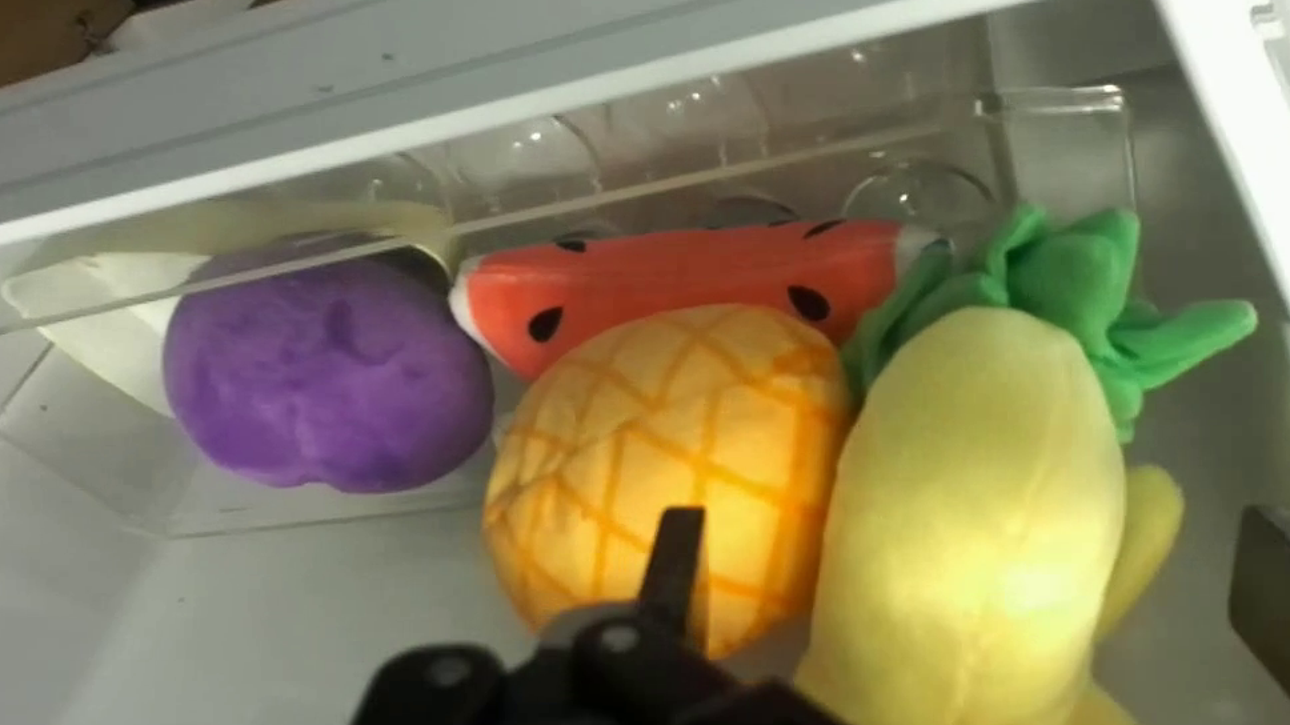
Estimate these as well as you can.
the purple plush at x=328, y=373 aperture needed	8.1 centimeters
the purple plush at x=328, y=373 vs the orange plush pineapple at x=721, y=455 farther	the purple plush
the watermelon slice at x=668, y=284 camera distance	25.4 centimeters
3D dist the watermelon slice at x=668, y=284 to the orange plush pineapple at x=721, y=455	7.7 centimeters
